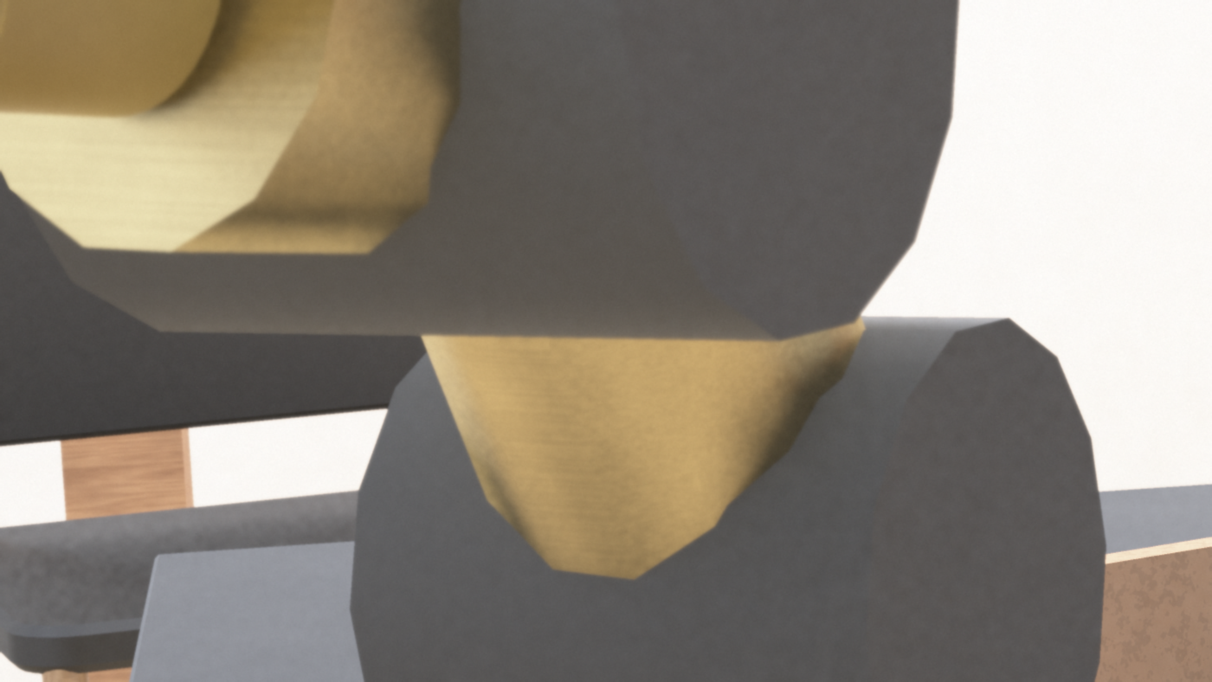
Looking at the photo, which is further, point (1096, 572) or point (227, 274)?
point (1096, 572)

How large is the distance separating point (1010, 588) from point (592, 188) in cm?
23.2

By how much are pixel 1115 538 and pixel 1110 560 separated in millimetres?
472

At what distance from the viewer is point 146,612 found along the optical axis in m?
1.58

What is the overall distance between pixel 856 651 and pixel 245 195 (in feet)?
0.67

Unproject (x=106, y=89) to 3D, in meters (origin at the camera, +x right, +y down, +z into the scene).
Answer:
(-0.066, -0.033, 0.516)

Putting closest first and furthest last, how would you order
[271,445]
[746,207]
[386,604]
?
[746,207], [386,604], [271,445]

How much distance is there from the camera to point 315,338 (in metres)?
2.78

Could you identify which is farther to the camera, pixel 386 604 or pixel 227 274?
pixel 386 604

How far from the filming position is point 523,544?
0.73 meters

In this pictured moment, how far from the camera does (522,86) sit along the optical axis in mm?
527

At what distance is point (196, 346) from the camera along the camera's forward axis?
9.020 feet

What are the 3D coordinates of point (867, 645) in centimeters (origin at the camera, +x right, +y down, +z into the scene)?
(4.6, 5.4, 68.7)

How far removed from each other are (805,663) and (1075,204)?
11.647 feet

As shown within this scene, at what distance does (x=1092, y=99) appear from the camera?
165.43 inches

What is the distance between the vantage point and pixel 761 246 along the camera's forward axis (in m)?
0.55

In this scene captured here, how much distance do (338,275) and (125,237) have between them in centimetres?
4.1

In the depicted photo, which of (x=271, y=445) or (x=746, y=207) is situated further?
(x=271, y=445)

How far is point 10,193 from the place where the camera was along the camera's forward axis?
2697 millimetres

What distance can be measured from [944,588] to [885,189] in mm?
150

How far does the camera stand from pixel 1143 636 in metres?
1.16

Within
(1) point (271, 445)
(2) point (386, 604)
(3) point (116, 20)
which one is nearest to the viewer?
(3) point (116, 20)

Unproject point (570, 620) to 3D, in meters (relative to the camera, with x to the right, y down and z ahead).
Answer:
(-0.007, 0.052, 0.719)
